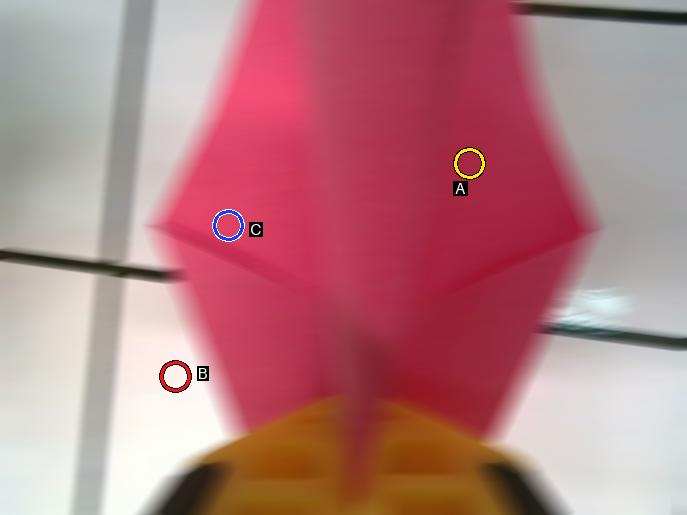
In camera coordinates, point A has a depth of 8.8 centimeters.
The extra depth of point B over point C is 5.8 centimeters.
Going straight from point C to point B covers 8.3 centimeters.
